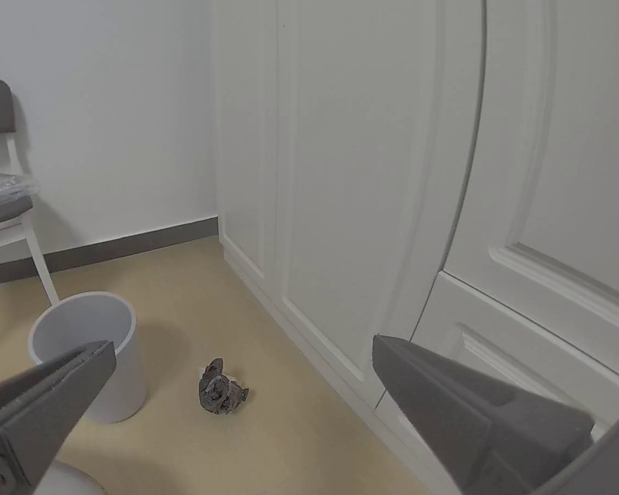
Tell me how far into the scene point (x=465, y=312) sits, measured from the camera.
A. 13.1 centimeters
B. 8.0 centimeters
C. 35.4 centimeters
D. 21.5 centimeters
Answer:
C
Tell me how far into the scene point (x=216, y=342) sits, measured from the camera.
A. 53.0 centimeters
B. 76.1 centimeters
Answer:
B
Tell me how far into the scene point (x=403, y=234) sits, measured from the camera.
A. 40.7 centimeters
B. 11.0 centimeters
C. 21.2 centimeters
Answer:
A
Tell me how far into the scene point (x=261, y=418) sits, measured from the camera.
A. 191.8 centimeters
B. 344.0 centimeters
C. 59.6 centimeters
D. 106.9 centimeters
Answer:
C
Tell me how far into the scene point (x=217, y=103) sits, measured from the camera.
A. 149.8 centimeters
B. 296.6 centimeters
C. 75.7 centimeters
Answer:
C
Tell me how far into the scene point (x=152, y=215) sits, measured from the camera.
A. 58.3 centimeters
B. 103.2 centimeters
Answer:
B
